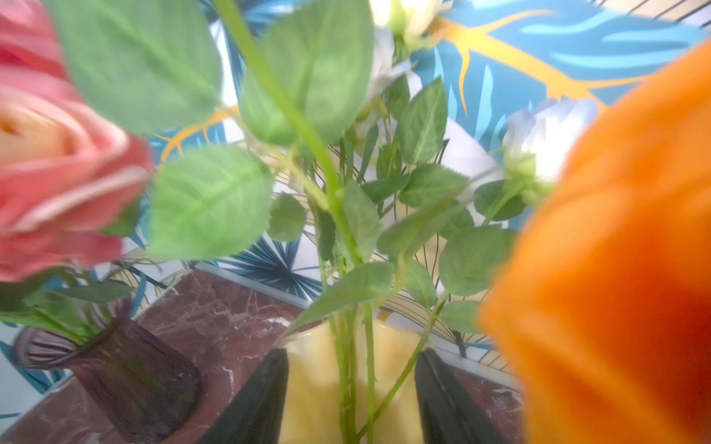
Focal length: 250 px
Operator: What's the straight-line gap from fingertip to the dark purple vase?
A: 37.5cm B: 62.4cm C: 22.6cm D: 103.8cm
Robot: A
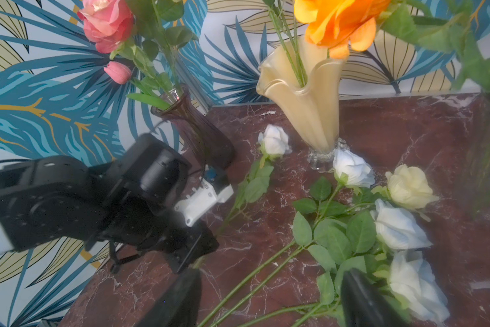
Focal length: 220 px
Operator: What's the straight-line gap from fingertip to the green stem @ 242,326?
A: 20.8cm B: 34.2cm
Robot: B
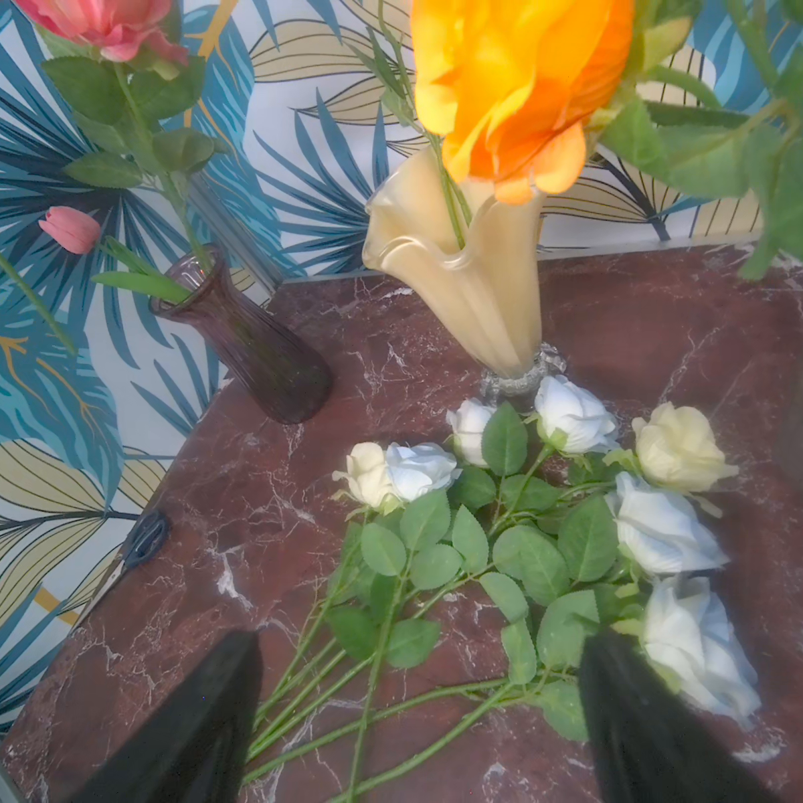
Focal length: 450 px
Operator: What's the straight-line gap from fingertip to the orange rose @ 518,62?
A: 12.5cm B: 6.9cm
Robot: A
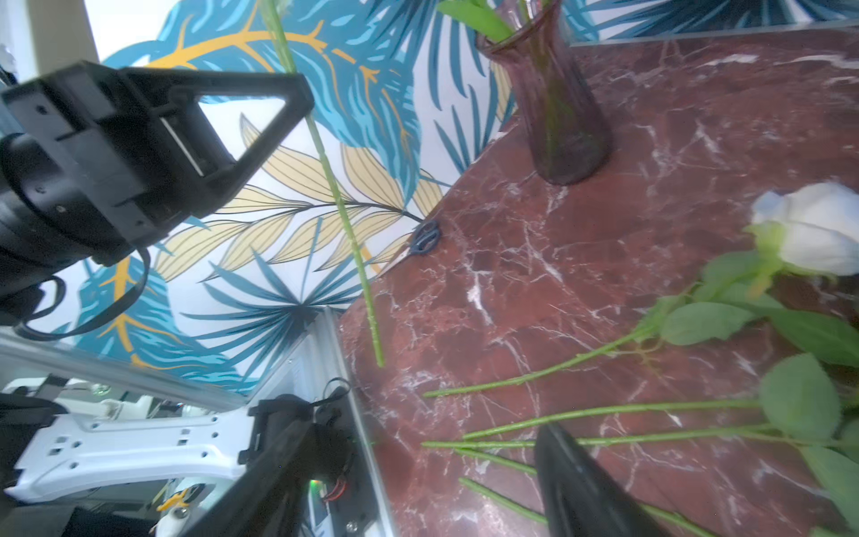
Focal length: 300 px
Operator: What's the straight-line gap from fingertip to the dark purple vase?
A: 61.7cm B: 26.5cm C: 94.2cm D: 40.4cm
Robot: D
